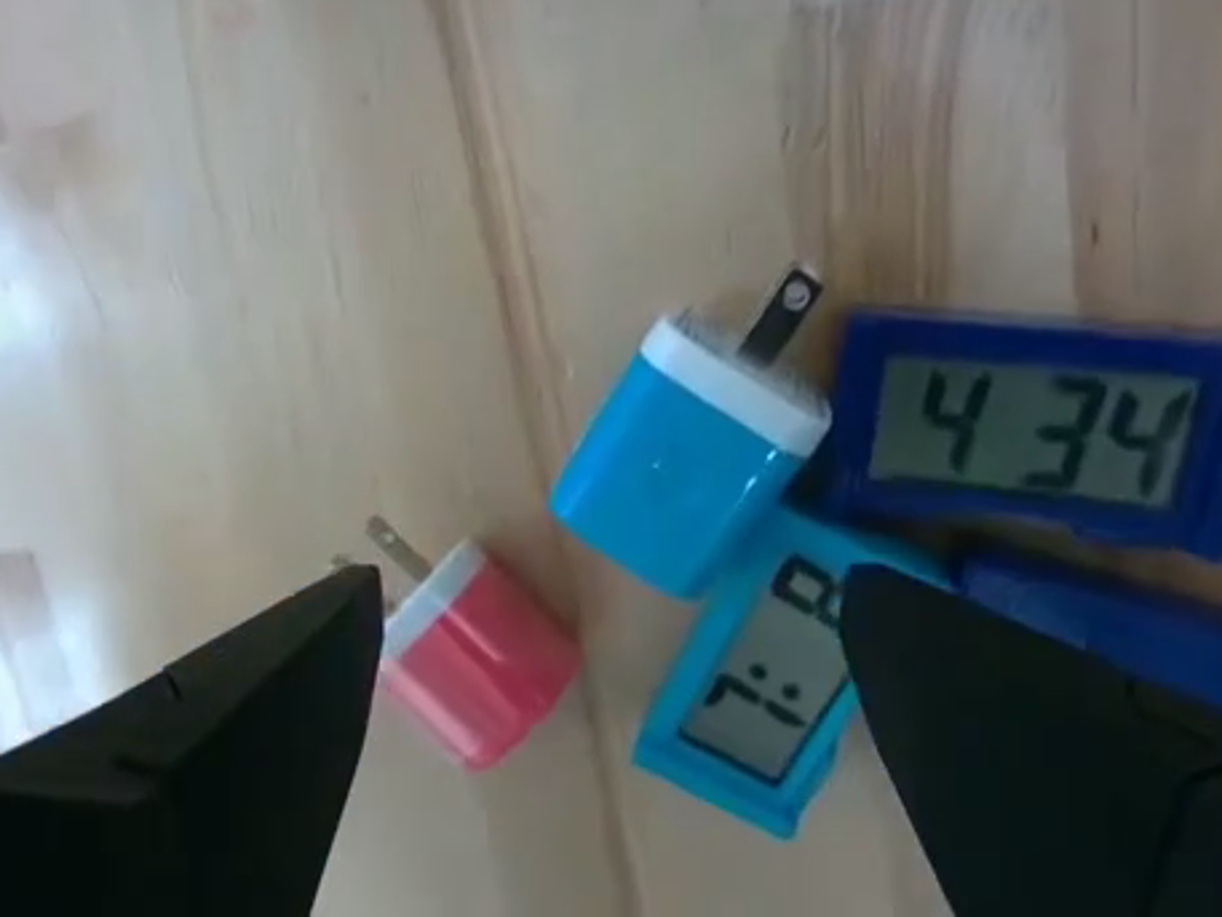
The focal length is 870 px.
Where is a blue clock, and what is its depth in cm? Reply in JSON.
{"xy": [1078, 423], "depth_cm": 13.7}
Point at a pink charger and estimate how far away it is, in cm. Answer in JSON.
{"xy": [479, 653], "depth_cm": 16.3}
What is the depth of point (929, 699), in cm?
8.7
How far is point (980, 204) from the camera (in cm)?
14.4
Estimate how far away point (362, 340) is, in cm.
18.2
